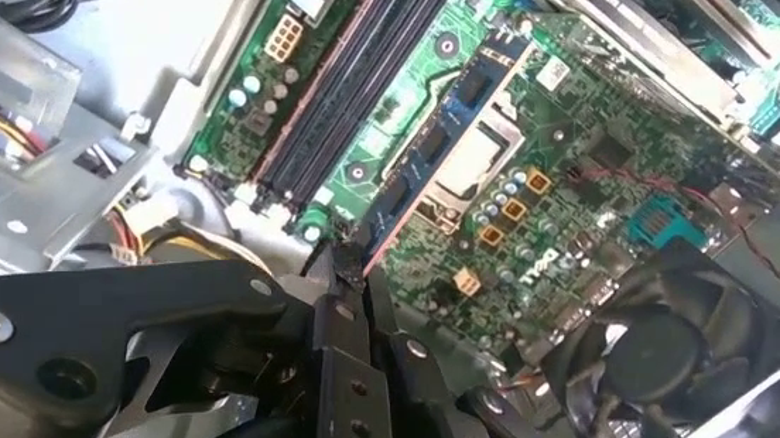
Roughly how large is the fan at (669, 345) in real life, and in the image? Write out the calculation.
Physical size ≈ 9.0 cm
Opposite edges: (571, 417), (745, 290)
Size in pixels = √((745 − 571)² + (417 − 290)²) = 215 px
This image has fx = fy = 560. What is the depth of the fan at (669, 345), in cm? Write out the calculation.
Depth = focal length × physical size / size in pixels = 560 × 9.0 / 215 = 23.4 cm
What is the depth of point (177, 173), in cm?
30.0
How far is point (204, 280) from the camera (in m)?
0.104
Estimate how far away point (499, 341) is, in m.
0.355
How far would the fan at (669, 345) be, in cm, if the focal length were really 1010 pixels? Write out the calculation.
Depth = focal length × physical size / size in pixels = 1010 × 9.0 / 215 = 42.3 cm
